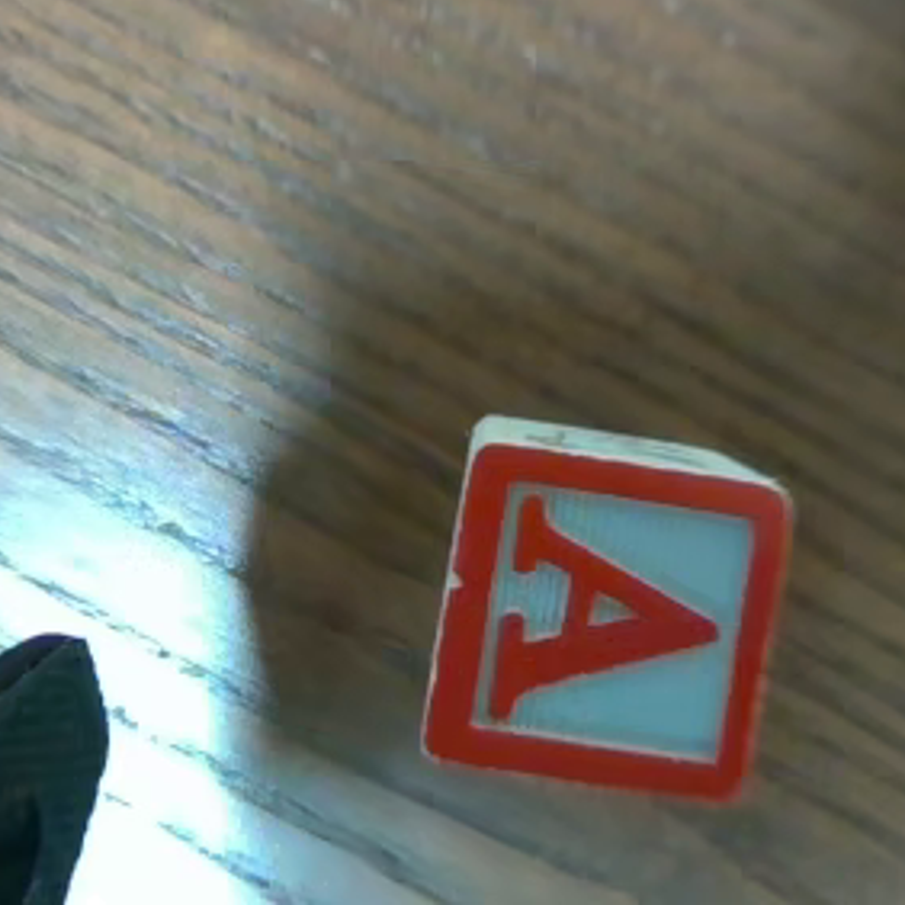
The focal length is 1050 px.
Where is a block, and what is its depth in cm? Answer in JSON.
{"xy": [624, 534], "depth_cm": 9.2}
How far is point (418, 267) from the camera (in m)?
0.12
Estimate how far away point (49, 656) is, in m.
0.09
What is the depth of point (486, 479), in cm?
9.1
